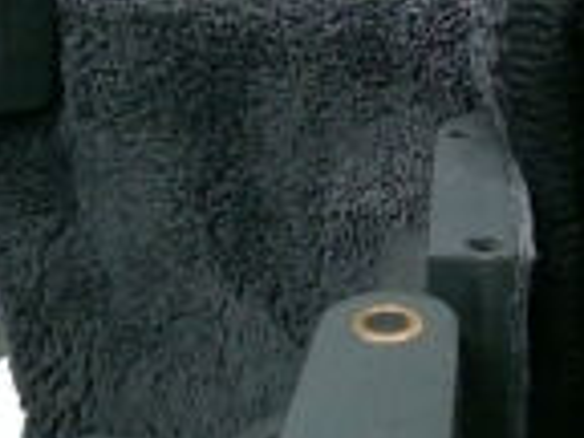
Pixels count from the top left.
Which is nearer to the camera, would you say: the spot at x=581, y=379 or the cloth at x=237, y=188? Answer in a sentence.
Of the spot at x=581, y=379 and the cloth at x=237, y=188, nearest the camera position is the spot at x=581, y=379.

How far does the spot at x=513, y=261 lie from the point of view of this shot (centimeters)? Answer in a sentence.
Measured from the camera, the spot at x=513, y=261 is 7.4 cm away.

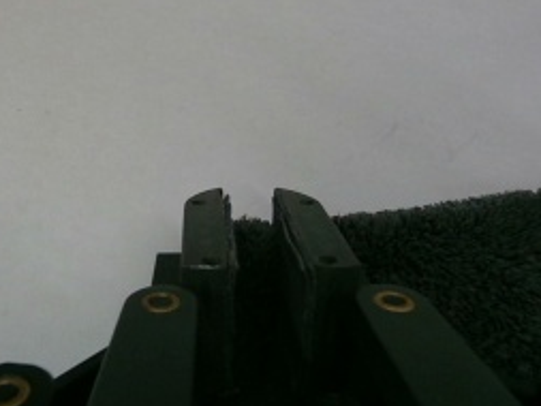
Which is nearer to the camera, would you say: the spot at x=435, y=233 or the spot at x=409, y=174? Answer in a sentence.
Of the spot at x=435, y=233 and the spot at x=409, y=174, nearest the camera position is the spot at x=435, y=233.

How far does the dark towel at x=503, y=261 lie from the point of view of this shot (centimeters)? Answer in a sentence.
Measured from the camera, the dark towel at x=503, y=261 is 10.7 cm away.

